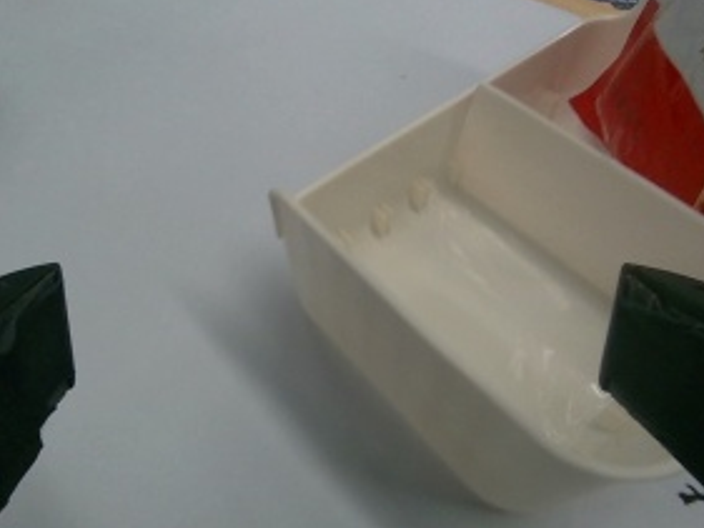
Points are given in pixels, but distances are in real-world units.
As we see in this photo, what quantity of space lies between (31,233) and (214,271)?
104 mm

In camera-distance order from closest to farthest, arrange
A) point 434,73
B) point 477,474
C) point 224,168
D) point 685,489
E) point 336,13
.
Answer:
point 477,474
point 685,489
point 224,168
point 434,73
point 336,13

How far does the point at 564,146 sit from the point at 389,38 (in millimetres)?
188

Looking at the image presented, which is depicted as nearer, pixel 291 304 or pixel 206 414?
pixel 206 414

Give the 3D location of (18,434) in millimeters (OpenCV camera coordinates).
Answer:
(-44, 23, 68)

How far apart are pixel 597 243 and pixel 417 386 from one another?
4.22 inches

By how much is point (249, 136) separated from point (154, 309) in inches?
4.74

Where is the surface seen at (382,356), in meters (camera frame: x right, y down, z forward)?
(0.010, 0.032, 0.195)

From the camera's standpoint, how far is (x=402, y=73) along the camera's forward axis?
13.63 inches

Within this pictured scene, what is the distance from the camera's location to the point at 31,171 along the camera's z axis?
292mm

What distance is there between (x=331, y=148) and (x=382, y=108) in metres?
0.04

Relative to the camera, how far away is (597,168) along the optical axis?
0.717ft

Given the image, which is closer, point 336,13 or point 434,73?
point 434,73

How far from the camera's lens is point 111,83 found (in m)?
0.34

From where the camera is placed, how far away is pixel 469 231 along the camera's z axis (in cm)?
27.1

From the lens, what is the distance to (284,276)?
0.26 metres

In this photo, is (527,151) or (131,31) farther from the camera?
(131,31)

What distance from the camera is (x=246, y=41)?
36.3 centimetres

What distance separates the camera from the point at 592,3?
1.396 feet

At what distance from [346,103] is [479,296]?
5.83 inches

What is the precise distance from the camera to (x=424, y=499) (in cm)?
20.8

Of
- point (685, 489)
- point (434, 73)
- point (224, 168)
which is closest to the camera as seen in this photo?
point (685, 489)

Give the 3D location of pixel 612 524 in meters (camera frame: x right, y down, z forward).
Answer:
(0.092, 0.093, 0.208)
